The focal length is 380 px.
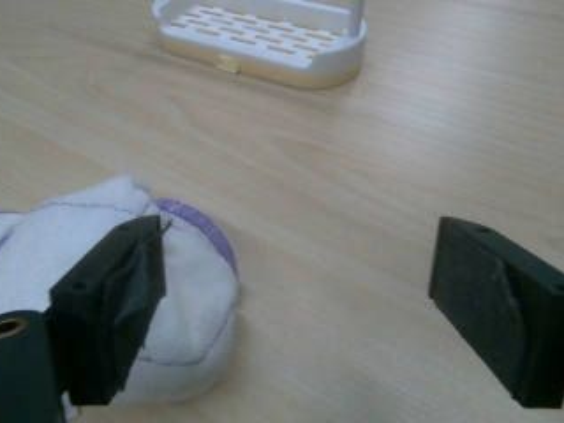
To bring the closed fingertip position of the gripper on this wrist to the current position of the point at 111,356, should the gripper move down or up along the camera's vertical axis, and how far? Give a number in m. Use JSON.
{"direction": "down", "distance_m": 0.018}

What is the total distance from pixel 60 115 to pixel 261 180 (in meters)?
0.15

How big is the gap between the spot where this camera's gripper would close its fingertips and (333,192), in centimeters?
9.1

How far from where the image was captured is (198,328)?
12.5 centimetres

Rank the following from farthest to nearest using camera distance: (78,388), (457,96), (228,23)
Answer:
(228,23), (457,96), (78,388)

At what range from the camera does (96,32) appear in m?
0.32

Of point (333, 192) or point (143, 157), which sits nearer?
point (333, 192)

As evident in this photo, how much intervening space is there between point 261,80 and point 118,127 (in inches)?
3.95

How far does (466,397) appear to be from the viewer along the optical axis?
0.451 feet

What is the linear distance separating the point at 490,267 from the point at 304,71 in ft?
0.65

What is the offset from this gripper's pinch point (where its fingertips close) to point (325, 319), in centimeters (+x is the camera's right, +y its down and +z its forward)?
(1.5, 3.6, 4.4)

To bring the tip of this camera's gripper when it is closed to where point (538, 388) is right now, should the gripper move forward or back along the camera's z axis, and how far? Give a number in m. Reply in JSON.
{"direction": "back", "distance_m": 0.042}

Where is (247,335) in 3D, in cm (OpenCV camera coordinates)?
(-1.4, 5.0, 15.4)

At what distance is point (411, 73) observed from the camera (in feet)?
0.86

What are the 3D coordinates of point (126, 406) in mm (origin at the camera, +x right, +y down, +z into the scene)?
(-58, 72, 138)

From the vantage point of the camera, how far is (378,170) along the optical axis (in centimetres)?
20.7

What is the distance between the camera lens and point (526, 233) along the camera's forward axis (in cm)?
17.9

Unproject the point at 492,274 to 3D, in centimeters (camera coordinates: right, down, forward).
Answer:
(4.2, 1.2, 7.8)

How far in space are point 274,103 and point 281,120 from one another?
0.02 m

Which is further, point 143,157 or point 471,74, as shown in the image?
point 471,74

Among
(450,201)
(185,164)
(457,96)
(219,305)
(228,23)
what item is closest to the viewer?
(219,305)

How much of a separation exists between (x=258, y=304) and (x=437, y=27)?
25.9 centimetres

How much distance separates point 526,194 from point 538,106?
7.6 cm

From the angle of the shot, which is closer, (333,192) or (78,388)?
(78,388)

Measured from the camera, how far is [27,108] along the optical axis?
0.26 metres

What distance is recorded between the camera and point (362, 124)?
0.756 feet

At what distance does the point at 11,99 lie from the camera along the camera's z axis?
0.26 m
